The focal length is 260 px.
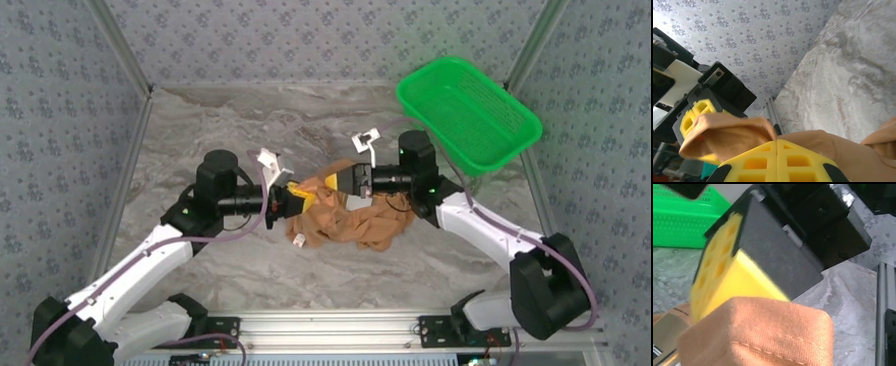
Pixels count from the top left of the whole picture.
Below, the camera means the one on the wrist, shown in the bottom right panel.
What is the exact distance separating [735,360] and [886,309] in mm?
565

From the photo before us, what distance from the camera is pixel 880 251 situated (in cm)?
71.9

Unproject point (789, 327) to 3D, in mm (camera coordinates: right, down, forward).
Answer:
(4, 14, 68)

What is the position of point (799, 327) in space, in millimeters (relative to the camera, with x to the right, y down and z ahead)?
(7, 14, 68)

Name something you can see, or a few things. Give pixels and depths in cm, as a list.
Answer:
- cloth (758, 360): 6.1 cm

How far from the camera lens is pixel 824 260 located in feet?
0.53

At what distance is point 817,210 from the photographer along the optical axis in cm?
14.6

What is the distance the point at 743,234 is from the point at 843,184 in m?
0.06

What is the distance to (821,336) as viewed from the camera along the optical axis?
0.07 meters

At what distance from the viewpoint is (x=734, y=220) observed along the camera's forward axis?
0.450ft

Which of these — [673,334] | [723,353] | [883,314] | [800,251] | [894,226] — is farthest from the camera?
[894,226]

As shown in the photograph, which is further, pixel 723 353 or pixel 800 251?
pixel 800 251

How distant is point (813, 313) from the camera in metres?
0.07

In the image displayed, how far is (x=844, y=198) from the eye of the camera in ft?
0.46

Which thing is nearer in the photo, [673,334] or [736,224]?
[736,224]

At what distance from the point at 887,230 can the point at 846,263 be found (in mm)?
143

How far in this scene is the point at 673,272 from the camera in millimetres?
499

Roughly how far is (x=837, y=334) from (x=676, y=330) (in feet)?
0.91
